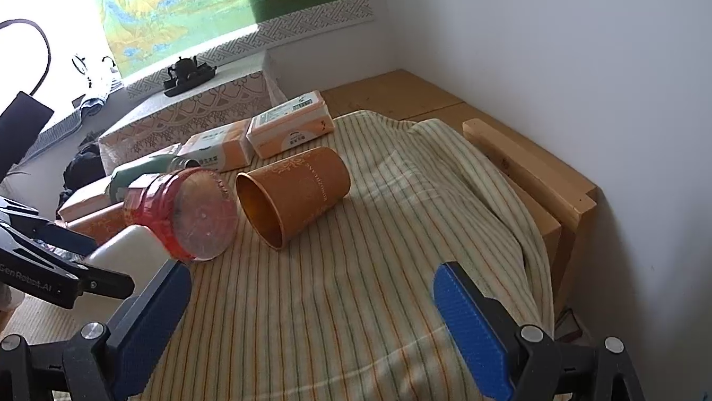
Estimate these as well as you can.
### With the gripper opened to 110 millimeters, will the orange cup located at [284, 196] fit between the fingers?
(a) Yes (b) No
a

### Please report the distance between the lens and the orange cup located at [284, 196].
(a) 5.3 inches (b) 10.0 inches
b

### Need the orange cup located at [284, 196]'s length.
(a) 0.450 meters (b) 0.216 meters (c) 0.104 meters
c

